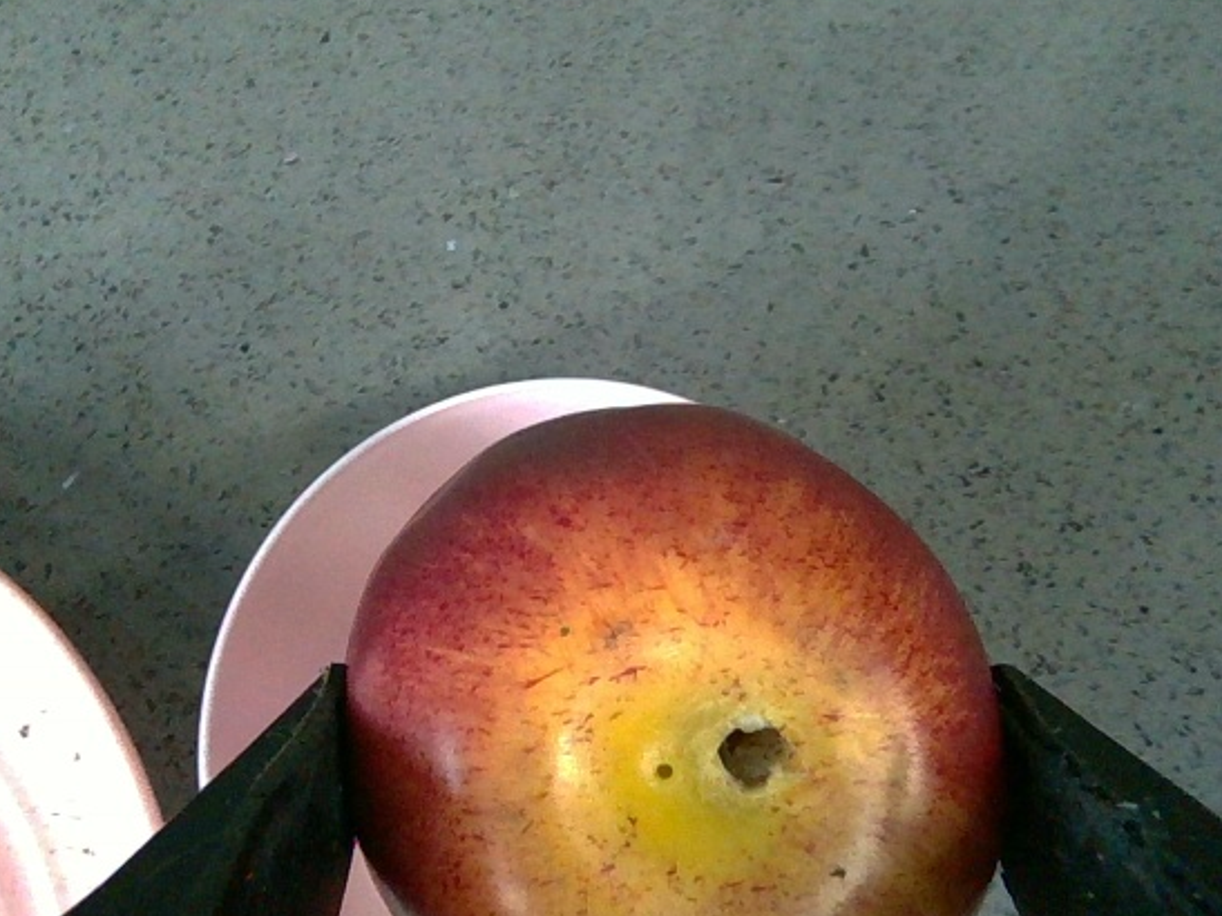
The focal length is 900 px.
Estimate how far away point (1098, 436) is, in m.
0.22
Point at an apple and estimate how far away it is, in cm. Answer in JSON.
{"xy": [678, 769], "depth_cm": 7.9}
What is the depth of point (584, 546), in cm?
8.4
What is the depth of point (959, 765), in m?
0.08
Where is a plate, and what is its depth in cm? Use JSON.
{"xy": [7, 789], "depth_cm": 16.7}
